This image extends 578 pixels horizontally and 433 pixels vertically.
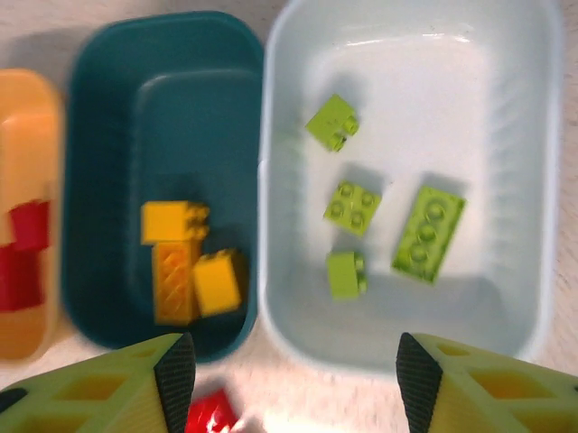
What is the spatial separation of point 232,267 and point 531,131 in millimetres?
215

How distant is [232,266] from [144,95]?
0.593 ft

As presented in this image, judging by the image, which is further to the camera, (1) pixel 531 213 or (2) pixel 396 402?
(2) pixel 396 402

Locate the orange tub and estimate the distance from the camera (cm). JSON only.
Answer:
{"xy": [27, 135], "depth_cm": 35.8}

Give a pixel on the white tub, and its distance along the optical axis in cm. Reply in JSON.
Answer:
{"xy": [405, 108], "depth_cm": 26.3}

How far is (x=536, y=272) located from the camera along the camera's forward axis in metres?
0.19

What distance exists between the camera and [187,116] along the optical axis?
1.026 ft

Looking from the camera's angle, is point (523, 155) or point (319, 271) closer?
point (523, 155)

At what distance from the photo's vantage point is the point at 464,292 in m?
0.25

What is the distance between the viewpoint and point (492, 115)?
0.801ft

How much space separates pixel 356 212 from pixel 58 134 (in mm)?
234

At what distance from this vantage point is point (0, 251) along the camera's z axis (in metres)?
0.33

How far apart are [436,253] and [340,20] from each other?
17.4cm

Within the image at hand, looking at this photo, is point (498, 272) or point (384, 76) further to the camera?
point (384, 76)

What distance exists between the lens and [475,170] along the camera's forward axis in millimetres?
251

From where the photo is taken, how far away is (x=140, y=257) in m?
0.32

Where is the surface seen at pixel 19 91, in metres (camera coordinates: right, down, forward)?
(-0.242, -0.115, 0.312)

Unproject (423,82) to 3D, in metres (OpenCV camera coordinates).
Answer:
(0.098, -0.102, 0.260)

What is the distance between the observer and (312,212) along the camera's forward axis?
0.916 ft

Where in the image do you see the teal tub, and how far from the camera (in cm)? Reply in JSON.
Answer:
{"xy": [181, 117], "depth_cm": 31.4}
